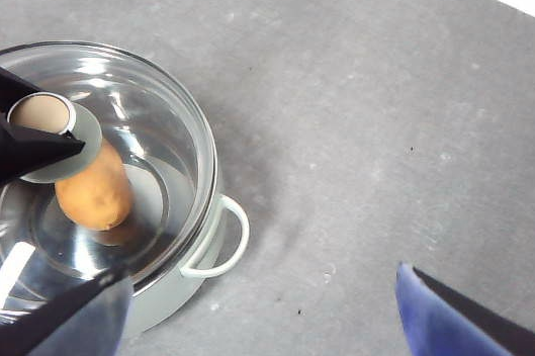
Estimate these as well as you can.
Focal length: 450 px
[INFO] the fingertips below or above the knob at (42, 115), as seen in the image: below
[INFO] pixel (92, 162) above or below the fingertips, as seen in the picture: above
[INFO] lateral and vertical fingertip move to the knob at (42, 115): 6.1 in to the left / 0.1 in up
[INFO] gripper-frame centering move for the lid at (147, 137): 4.6 in to the left / 1.8 in down
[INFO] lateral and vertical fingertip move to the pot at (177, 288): 2.9 in to the left / 5.7 in down
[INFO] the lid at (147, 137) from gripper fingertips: 13.7 in
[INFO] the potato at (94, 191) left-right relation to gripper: left
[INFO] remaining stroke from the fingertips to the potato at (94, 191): 9.8 in
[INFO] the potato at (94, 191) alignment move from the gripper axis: 5.8 in to the left / 2.9 in down
